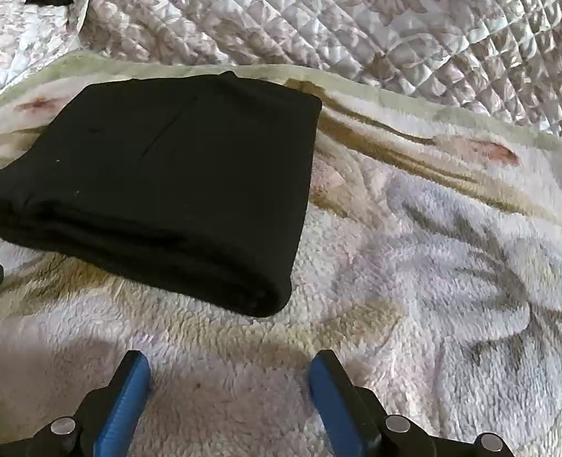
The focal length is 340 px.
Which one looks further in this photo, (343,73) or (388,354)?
(343,73)

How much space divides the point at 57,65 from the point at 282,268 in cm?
50.4

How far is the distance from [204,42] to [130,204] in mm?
393

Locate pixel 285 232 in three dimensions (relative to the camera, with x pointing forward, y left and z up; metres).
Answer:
(0.136, -0.002, -0.002)

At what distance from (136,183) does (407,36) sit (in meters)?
0.39

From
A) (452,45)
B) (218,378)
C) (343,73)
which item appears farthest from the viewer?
(343,73)

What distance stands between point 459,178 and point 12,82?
0.56m

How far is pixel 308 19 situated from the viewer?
389 mm

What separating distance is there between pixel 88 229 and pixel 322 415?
121 mm

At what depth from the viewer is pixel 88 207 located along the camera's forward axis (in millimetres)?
128

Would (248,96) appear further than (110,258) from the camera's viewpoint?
Yes

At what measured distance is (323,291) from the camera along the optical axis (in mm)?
145

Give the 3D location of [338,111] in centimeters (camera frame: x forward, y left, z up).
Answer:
(30.3, -5.6, 10.9)

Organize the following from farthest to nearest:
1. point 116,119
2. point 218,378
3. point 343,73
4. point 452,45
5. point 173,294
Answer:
1. point 343,73
2. point 452,45
3. point 116,119
4. point 173,294
5. point 218,378

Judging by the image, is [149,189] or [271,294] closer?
[271,294]

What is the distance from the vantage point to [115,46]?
0.45 meters

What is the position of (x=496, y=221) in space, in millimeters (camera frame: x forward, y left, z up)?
(196, -145, 9)

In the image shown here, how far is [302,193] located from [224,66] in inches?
13.49

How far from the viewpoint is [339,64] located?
40.8cm

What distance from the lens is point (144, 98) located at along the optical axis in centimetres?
22.4

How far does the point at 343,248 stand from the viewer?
0.17m

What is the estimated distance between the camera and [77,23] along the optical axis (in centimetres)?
41.1

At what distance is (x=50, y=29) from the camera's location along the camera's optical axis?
1.279ft
